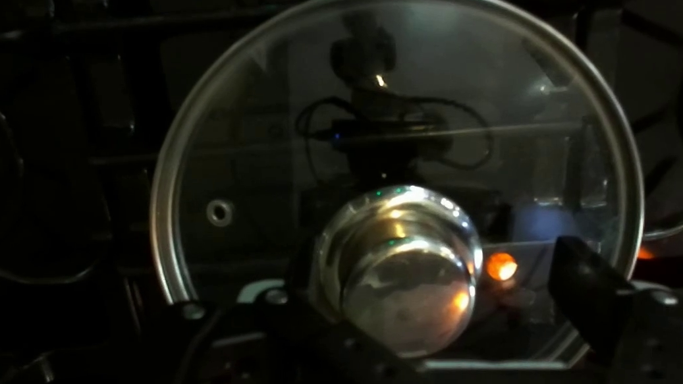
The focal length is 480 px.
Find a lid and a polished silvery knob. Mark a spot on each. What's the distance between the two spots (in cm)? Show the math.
Lid: at (405, 85), depth ≈ 18.2 cm
Polished silvery knob: at (399, 252), depth ≈ 14.9 cm
Offset across the image ≈ 6.0 cm
Depth offset = 18.2 - 14.9 = 3.3 cm
Total distance = √(offset across the image² + depth offset²) = √(6.0² + 3.3²) = 6.8 cm
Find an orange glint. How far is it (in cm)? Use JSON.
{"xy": [501, 267], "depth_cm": 21.0}
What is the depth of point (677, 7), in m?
0.23
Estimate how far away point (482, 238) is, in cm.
20.5
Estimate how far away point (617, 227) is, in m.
0.19
